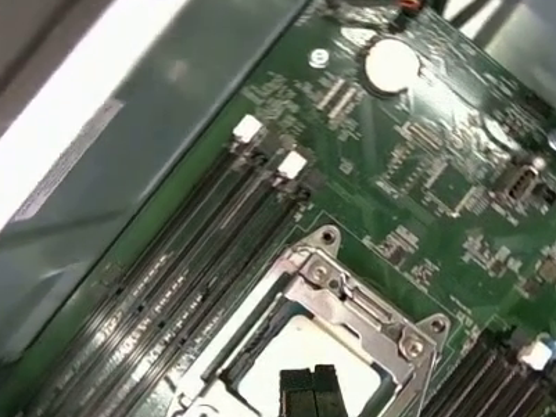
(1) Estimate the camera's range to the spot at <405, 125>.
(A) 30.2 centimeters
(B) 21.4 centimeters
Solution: (B) 21.4 centimeters
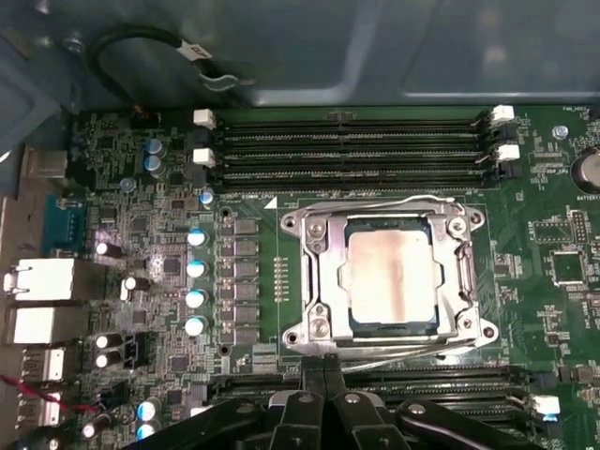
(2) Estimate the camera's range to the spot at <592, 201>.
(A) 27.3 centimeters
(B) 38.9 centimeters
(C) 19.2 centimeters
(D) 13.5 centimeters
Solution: (C) 19.2 centimeters
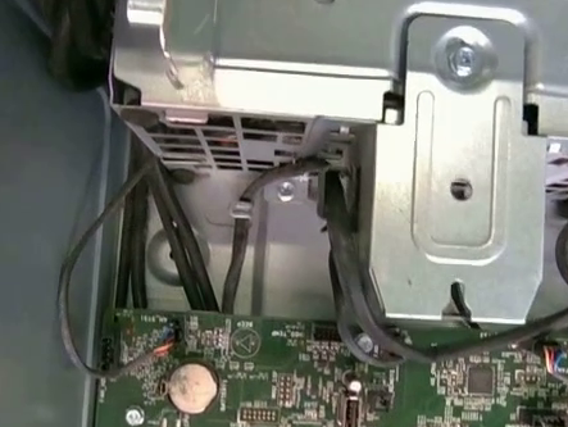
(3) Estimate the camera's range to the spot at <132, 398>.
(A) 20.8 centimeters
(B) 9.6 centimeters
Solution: (A) 20.8 centimeters
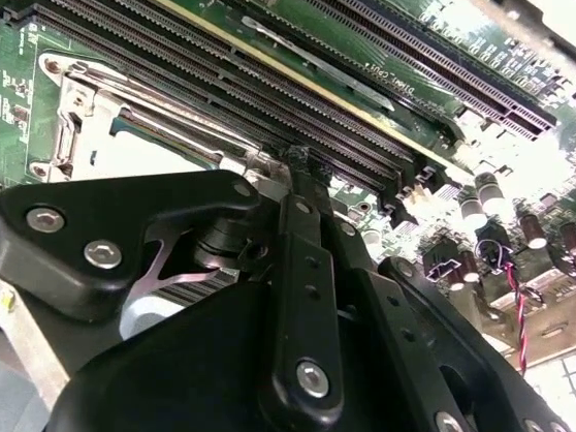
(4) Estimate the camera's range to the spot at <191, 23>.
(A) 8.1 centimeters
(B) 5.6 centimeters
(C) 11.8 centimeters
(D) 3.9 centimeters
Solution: (C) 11.8 centimeters
